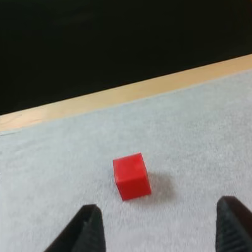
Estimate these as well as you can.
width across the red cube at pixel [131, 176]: 4 cm.
